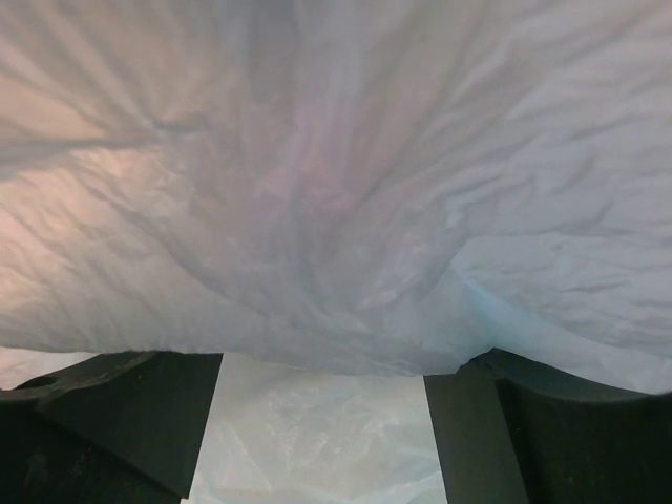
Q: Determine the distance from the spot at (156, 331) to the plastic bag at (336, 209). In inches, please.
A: 2.1 inches
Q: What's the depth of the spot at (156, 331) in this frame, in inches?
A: 3.9 inches
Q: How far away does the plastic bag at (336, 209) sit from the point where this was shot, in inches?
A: 3.5 inches
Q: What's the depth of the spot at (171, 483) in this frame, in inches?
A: 4.0 inches
